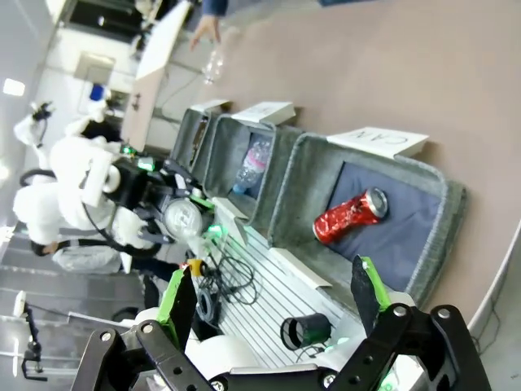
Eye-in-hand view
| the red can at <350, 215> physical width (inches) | 2 |
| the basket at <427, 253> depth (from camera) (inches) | 12 |
